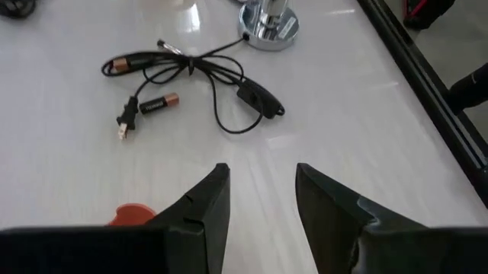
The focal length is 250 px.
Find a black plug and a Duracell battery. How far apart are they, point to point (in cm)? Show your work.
Black plug: at (126, 120), depth ≈ 29.5 cm
Duracell battery: at (170, 100), depth ≈ 32.1 cm
Offset across the image ≈ 5.3 cm
Depth offset = 32.1 − 29.5 = 2.6 cm
Distance = √(offset across the image² + depth offset²) = √(5.3² + 2.6²) = 5.9 cm
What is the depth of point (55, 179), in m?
0.274
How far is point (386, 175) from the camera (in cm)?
32.8
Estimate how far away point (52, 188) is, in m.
0.270
